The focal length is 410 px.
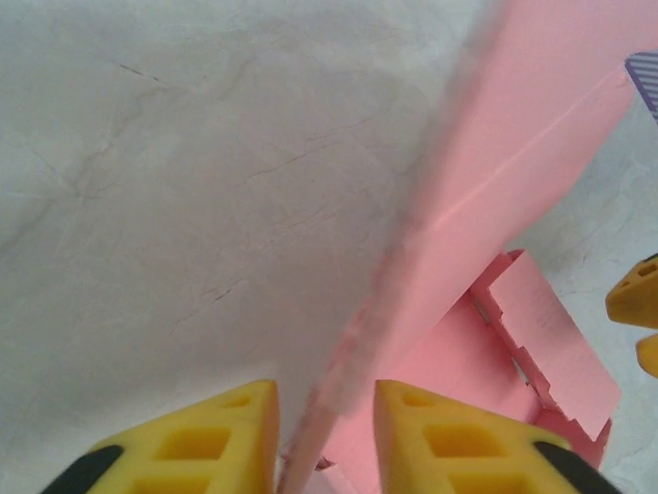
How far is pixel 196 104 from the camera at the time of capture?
0.661ft

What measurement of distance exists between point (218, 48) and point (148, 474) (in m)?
0.216

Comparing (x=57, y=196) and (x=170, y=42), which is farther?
(x=170, y=42)

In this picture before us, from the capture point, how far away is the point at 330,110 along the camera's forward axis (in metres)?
0.245

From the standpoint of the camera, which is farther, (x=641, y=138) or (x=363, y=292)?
(x=641, y=138)

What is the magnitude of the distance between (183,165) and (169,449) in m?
0.147

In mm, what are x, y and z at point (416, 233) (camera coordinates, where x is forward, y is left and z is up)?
(247, -52, 8)

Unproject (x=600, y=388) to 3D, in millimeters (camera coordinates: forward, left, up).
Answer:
(218, -145, -76)

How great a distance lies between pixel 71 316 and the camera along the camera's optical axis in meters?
0.149

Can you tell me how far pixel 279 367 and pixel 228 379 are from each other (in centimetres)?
2.3

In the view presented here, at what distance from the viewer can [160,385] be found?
156 millimetres

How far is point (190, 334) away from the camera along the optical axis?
0.167 m

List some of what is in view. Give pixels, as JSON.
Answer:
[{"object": "upright pink wall", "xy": [516, 154]}]

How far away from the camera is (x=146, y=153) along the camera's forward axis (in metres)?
0.181

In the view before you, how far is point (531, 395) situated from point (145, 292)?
0.231 metres

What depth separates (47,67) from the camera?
0.171m

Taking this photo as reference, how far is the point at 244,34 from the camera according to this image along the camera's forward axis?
23.0 centimetres

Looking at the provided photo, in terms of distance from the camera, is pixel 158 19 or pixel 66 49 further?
pixel 158 19
